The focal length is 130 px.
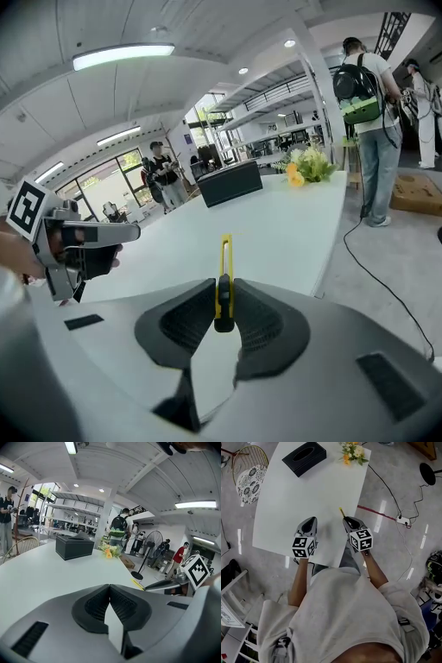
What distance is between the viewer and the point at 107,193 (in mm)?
3779

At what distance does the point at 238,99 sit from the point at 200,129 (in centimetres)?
362.0

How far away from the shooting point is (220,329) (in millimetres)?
100

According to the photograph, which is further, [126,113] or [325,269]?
[126,113]

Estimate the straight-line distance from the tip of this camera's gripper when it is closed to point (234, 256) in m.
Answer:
0.10

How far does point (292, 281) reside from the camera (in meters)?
0.13

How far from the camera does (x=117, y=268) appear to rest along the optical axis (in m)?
0.31

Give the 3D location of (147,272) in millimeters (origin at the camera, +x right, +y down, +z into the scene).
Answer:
(-158, 109, 250)

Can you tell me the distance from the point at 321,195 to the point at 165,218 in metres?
0.54

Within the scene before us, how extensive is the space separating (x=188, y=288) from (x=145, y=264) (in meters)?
0.25

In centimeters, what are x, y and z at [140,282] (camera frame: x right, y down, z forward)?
(-16.3, 12.4, 22.8)

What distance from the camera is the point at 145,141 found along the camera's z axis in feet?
13.87

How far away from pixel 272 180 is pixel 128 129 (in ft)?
13.35

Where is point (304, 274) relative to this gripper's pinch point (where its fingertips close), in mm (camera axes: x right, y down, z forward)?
(100, 13, 24)

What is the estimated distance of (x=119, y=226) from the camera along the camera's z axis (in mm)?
155

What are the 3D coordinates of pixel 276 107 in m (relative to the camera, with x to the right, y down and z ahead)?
(0.871, -1.817, 1.583)

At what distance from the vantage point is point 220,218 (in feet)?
1.12

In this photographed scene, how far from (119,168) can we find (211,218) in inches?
217.07

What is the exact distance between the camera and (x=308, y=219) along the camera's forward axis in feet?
0.68

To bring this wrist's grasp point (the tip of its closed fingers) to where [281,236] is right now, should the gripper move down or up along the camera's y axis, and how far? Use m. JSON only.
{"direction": "up", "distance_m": 0.026}

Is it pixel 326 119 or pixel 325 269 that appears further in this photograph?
pixel 326 119

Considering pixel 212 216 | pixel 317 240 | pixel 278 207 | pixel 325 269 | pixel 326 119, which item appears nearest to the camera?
pixel 325 269

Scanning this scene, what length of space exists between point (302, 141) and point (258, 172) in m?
4.14

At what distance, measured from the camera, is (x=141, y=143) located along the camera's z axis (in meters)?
4.17

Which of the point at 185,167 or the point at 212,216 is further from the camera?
the point at 185,167

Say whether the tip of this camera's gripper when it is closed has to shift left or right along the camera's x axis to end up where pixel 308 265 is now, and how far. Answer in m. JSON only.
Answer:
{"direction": "right", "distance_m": 0.110}

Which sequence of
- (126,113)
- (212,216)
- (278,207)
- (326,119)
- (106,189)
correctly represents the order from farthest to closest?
(106,189) → (126,113) → (326,119) → (212,216) → (278,207)
